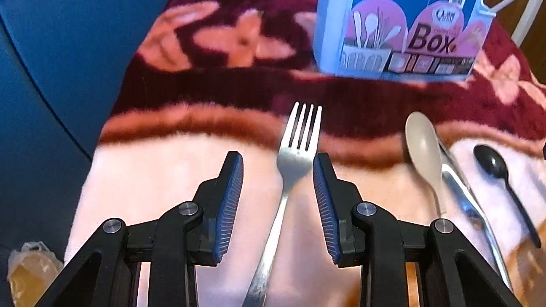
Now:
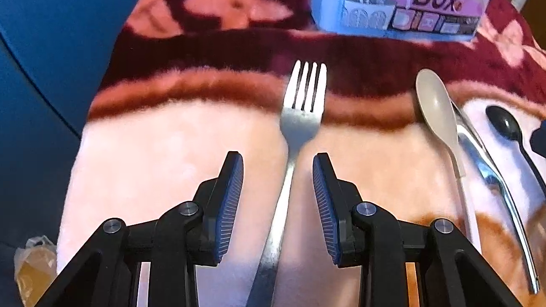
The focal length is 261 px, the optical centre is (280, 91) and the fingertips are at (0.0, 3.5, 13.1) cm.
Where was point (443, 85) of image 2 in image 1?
[432, 127]
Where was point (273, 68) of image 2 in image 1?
[273, 108]
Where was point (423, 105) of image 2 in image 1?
[411, 146]
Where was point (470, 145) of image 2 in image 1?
[454, 183]
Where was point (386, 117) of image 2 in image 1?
[374, 157]
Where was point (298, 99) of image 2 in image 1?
[295, 139]
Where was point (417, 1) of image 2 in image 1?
[412, 46]
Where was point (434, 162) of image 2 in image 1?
[418, 200]
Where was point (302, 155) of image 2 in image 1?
[295, 190]
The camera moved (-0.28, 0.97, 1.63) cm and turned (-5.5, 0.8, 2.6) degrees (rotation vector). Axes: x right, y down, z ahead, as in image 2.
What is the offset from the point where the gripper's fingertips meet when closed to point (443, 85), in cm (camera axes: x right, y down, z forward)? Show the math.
In image 1: (432, 127)
Lens distortion: too large to triangulate
Estimated depth ≈ 15.9 cm
Right of the camera ≈ 11.6 cm
Down from the camera ≈ -0.5 cm
Offset = (right, down, depth) − fingertips = (11.6, -0.5, 15.9) − (0.0, 3.5, 13.1) = (11.6, -4.0, 2.8) cm
Would closing now pinch that exact spot? no
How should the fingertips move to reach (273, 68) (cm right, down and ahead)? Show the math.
In image 1: (273, 108)
Lens distortion: small
Corrected for the turn = (273, 108) rotated by (5.5, -0.8, -2.6) degrees = (270, 83)
Shift in y = 83 − 68 = 15 px
Pixels from centre = 83 − 91 = -8 px
Depth = (focal length × move down − pixels from centre × move ahead) ÷ shift = (261 × 0.97 − (-8) × 1.63) ÷ 15 = (253.17 − (-13.04)) ÷ 15 = 266.21 ÷ 15 = 17.7 cm
Right of the camera = (x − centre x) × depth ÷ focal length = (273 − 280) × 17.7 ÷ 261 = -0.5 cm
Down from the camera = (y − centre y) × depth ÷ focal length = (68 − 91) × 17.7 ÷ 261 = -1.6 cm
Offset = (right, down, depth) − fingertips = (-0.5, -1.6, 17.7) − (0.0, 3.5, 13.1) = (-0.5, -5.1, 4.6) cm
Would closing now pinch that exact spot? no
